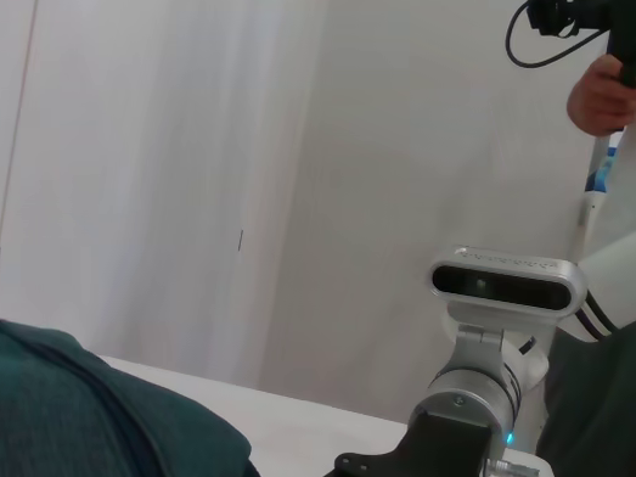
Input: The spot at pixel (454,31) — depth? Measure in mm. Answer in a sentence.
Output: Along the camera's viewing axis, the spot at pixel (454,31) is 1767 millimeters out.
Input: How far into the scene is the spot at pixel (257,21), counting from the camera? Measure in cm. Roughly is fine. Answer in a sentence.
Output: The depth of the spot at pixel (257,21) is 128 centimeters.
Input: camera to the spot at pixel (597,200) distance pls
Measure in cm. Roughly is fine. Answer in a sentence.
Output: Seen from the camera, the spot at pixel (597,200) lies at a depth of 176 centimeters.
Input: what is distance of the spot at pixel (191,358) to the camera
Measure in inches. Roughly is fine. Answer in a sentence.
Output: The camera sees the spot at pixel (191,358) at a depth of 51 inches.
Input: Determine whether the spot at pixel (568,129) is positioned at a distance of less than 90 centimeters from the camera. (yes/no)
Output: no
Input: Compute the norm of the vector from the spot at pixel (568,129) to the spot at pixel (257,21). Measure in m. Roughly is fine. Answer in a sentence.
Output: The spot at pixel (568,129) and the spot at pixel (257,21) sit about 0.87 meters from each other.
